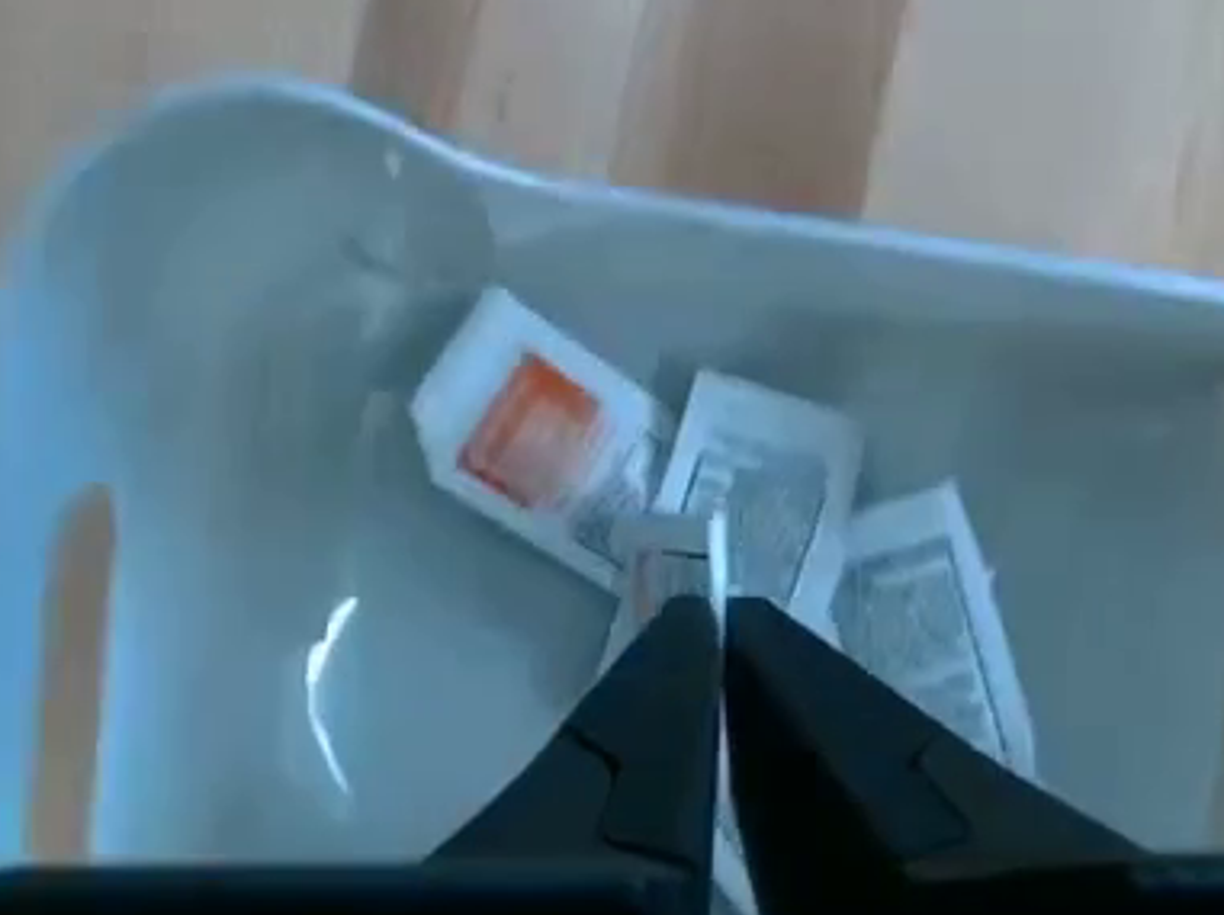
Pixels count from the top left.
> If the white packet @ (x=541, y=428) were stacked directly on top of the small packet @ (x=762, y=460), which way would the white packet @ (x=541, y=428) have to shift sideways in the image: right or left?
right
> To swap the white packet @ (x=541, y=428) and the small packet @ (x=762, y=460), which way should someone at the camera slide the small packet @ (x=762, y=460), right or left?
left
